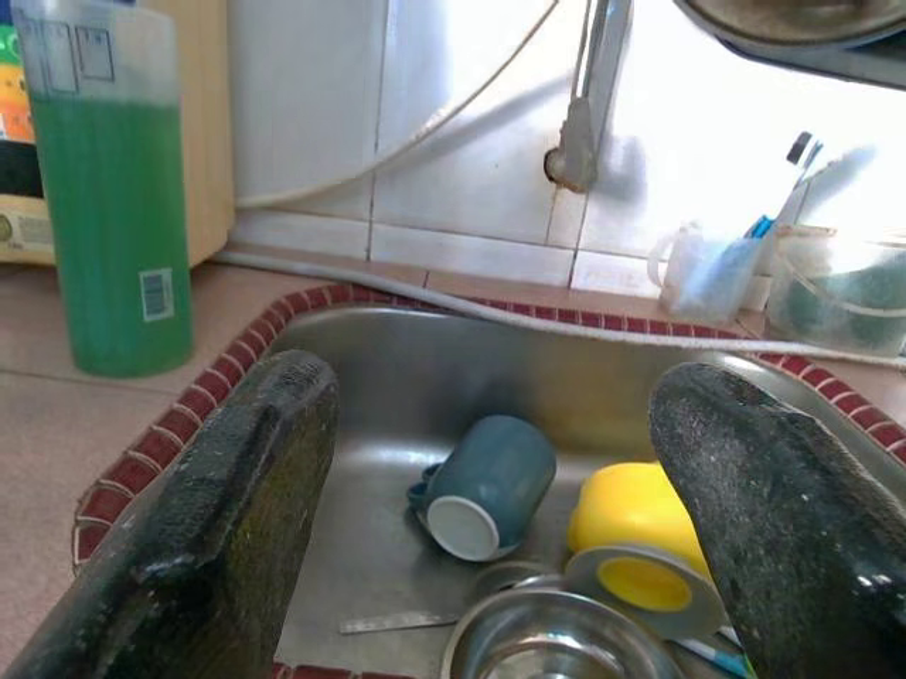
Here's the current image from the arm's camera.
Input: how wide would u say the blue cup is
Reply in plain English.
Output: About 3.0 in.
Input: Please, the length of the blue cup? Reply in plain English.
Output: It's 4.3 in long.
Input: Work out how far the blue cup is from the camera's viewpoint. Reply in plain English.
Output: Its depth is about 15.3 in.
